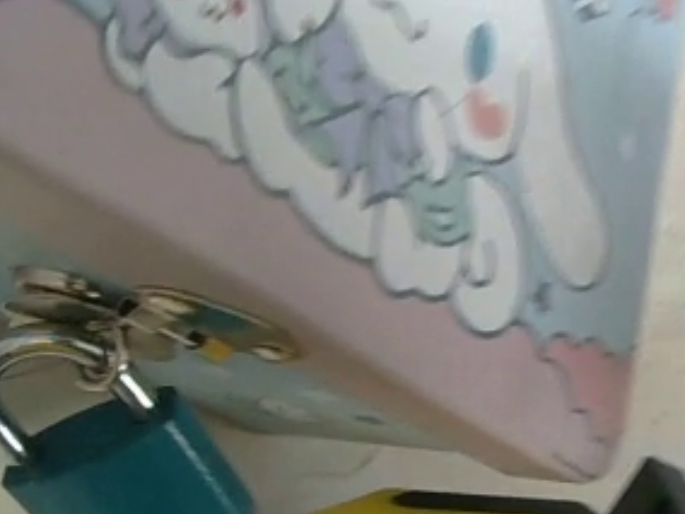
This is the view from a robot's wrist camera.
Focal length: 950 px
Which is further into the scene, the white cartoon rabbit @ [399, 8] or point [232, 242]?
The white cartoon rabbit @ [399, 8].
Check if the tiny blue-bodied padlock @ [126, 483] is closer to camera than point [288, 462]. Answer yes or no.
Yes.
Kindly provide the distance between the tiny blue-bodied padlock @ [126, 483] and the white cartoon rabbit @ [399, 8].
6.8 centimeters.
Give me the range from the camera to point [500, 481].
26.7 centimeters.
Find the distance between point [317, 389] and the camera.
12.8 centimeters.
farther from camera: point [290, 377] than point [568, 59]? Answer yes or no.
No.
